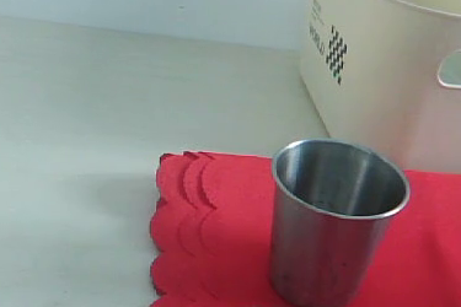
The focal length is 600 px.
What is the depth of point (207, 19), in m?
0.64
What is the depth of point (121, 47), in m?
0.61
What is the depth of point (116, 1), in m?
0.62
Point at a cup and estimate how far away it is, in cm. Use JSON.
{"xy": [342, 193], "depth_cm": 36.3}
